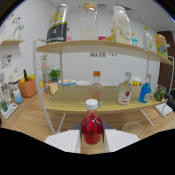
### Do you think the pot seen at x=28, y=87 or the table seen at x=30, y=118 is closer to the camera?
the table

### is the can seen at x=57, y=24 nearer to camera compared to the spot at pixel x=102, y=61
yep

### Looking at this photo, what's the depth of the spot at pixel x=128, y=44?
approx. 15 cm

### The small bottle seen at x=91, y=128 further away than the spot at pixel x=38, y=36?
nope

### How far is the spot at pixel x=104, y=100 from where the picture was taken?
approx. 24 cm

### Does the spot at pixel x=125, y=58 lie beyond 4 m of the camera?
nope

